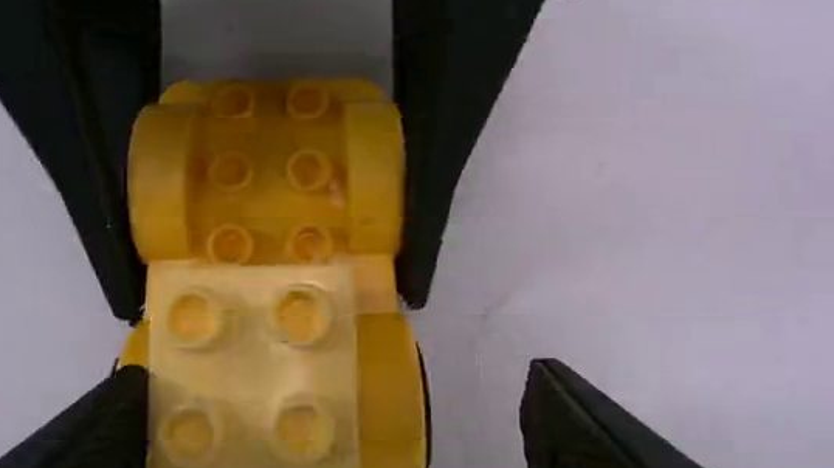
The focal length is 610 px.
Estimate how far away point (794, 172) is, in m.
0.159
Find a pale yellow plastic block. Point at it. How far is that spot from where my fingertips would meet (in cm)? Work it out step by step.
Where the fingertips would meet: at (344, 397), depth ≈ 9.5 cm
Pale yellow plastic block: at (253, 357), depth ≈ 9.5 cm
Ahead = object depth - fingertip depth = 9.5 - 9.5 = 0.0 cm
Right of the fingertips ≈ -1.4 cm
Down from the fingertips ≈ -0.6 cm
Straight-line distance = √(ahead² + right² + down²) = √(0.0² + (-1.4)² + (-0.6)²) = 1.5 cm
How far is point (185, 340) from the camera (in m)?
0.096
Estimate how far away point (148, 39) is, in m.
0.141
